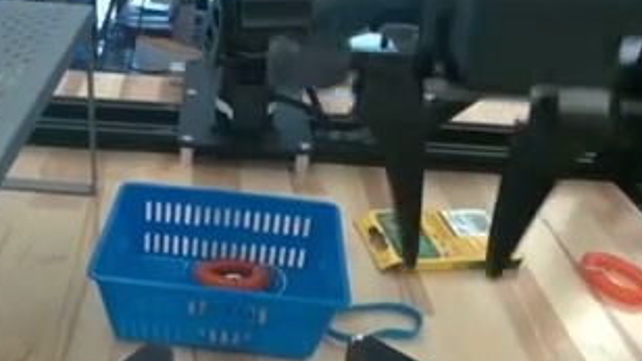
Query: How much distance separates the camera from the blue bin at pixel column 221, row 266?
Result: 0.473 m.
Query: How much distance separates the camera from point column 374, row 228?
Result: 0.558 m.
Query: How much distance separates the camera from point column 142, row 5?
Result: 3.157 m.
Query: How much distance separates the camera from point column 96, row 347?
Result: 0.399 m.
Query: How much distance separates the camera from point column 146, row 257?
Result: 0.481 m.
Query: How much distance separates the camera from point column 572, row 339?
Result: 0.486 m.
